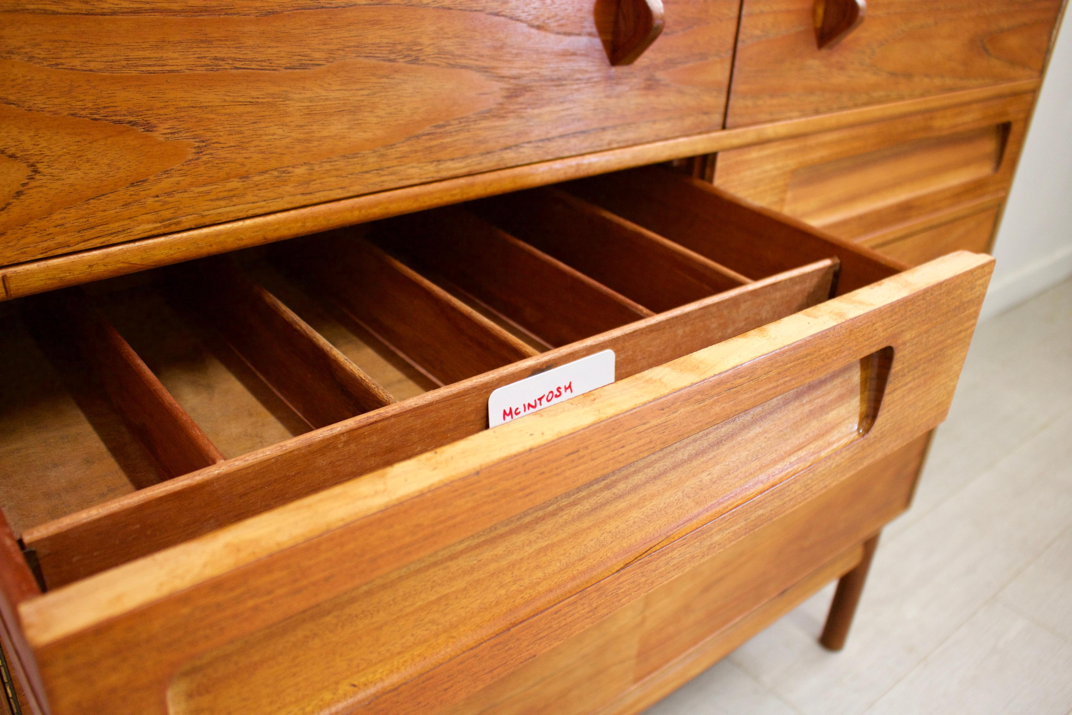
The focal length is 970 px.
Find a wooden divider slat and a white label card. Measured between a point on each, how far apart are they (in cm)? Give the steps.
Wooden divider slat: pixel (389, 433), depth ≈ 50.4 cm
White label card: pixel (550, 387), depth ≈ 54.7 cm
Difference across the image ≈ 8.7 cm
Depth difference = 54.7 − 50.4 = 4.3 cm
Total distance = √(difference across the image² + depth difference²) = √(8.7² + 4.3²) = 9.7 cm
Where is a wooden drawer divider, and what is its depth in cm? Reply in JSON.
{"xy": [510, 275], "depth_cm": 73.4}
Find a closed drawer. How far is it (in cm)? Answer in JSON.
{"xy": [889, 173], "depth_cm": 96.0}
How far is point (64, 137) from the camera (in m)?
0.478
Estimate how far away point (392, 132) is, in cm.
57.0
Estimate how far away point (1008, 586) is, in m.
1.145
